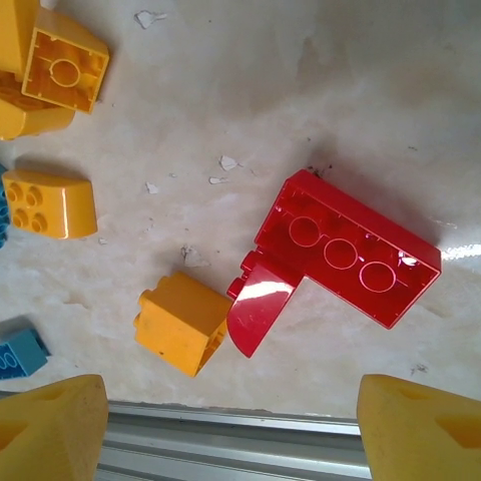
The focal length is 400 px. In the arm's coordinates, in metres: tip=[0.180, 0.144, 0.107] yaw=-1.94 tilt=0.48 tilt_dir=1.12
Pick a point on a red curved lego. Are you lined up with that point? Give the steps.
Red curved lego: at (260, 309)
Spot straight below the gripper: (319, 265)
Offset right in the picture ≈ -0.022 m
Offset up in the picture ≈ -0.021 m
Picture right, in the arm's axes = (cos(yaw), sin(yaw)) = (cos(-1.94), sin(-1.94)) = (-0.361, -0.933)
Picture up, in the arm's axes = (-sin(yaw), cos(yaw)) = (0.933, -0.361)
Move = offset right * picture right + offset up * picture up = -0.022 * (-0.361, -0.933) + (-0.021) * (0.933, -0.361) = (-0.012, 0.028) m
Goal = tip + move = (0.180, 0.144) + (-0.012, 0.028) = (0.168, 0.172) m
Length of the move = sqrt((-0.012)^2 + 0.028^2) = 0.030 m
Lined up (within 0.02 m)? 0.030 >= 0.02, so no
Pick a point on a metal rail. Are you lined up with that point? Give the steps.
Metal rail: at (239, 431)
Spot straight below the gripper: (319, 265)
Offset right in the picture ≈ -0.048 m
Offset up in the picture ≈ -0.146 m
Picture right, in the arm's axes = (cos(yaw), sin(yaw)) = (cos(-1.94), sin(-1.94)) = (-0.361, -0.933)
Picture up, in the arm's axes = (-sin(yaw), cos(yaw)) = (0.933, -0.361)
Move = offset right * picture right + offset up * picture up = -0.048 * (-0.361, -0.933) + (-0.146) * (0.933, -0.361) = (-0.119, 0.097) m
Goal = tip + move = (0.180, 0.144) + (-0.119, 0.097) = (0.061, 0.241) m
Length of the move = sqrt((-0.119)^2 + 0.097^2) = 0.154 m
Lined up (within 0.02 m)? 0.154 >= 0.02, so no
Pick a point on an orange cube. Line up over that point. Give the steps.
Orange cube: at (177, 323)
Spot straight below the gripper: (319, 265)
Offset right in the picture ≈ -0.064 m
Offset up in the picture ≈ -0.041 m
Picture right, in the arm's axes = (cos(yaw), sin(yaw)) = (cos(-1.94), sin(-1.94)) = (-0.361, -0.933)
Picture up, in the arm's axes = (-sin(yaw), cos(yaw)) = (0.933, -0.361)
Move = offset right * picture right + offset up * picture up = -0.064 * (-0.361, -0.933) + (-0.041) * (0.933, -0.361) = (-0.015, 0.075) m
Goal = tip + move = (0.180, 0.144) + (-0.015, 0.075) = (0.165, 0.219) m
Length of the move = sqrt((-0.015)^2 + 0.075^2) = 0.076 m
Lined up already (within 0.02 m)? 0.076 >= 0.02, so no
